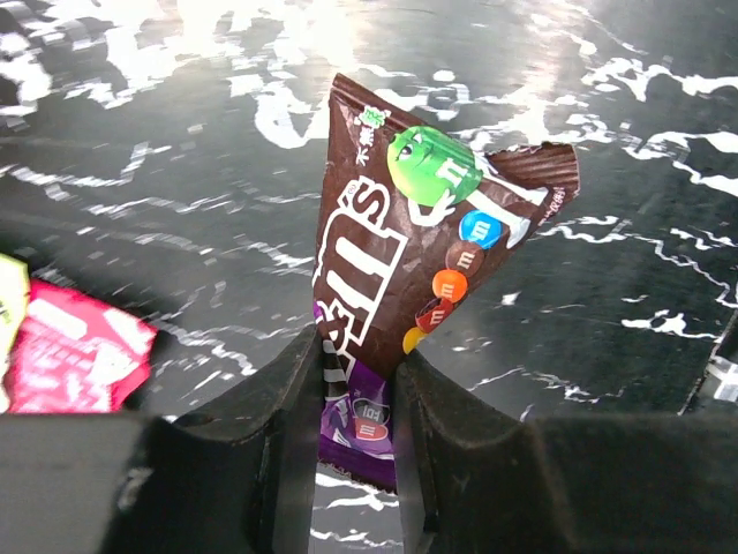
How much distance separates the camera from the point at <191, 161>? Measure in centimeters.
19.2 cm
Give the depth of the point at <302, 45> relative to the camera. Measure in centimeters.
17.0 cm
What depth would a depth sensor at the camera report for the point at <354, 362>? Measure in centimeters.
12.3 cm
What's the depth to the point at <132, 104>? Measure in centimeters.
18.5 cm
